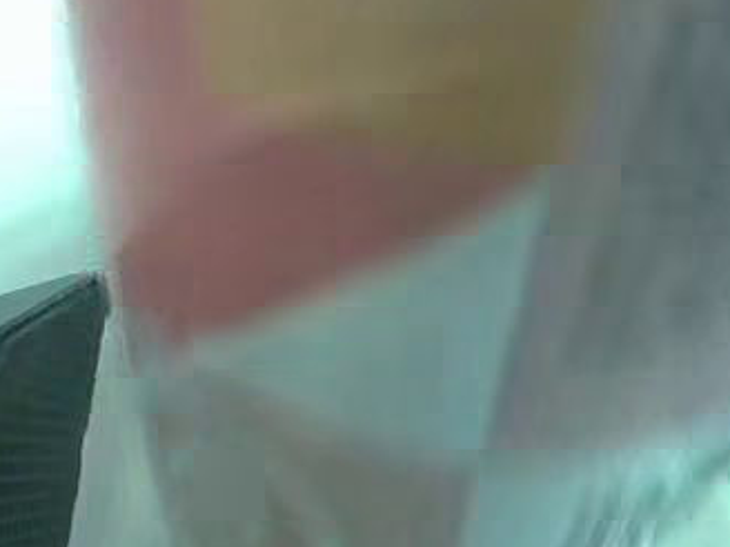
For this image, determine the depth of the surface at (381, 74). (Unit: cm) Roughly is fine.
Around 4 cm
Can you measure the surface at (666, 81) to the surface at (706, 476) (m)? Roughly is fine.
Around 0.04 m
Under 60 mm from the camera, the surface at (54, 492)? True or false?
False
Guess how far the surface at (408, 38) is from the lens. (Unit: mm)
Around 42 mm
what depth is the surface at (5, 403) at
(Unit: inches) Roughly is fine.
Around 3 in
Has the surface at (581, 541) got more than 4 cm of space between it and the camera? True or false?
True
